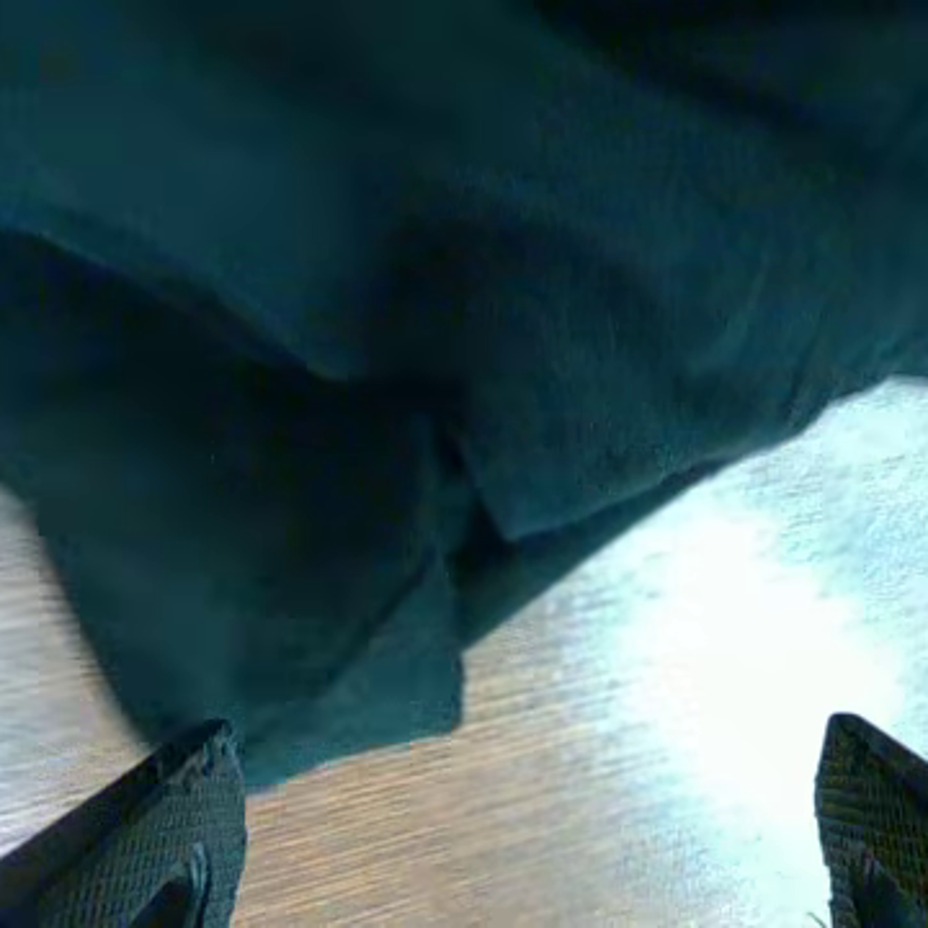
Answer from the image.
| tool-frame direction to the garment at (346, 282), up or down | Up. |
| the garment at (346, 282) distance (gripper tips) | 8 cm. |
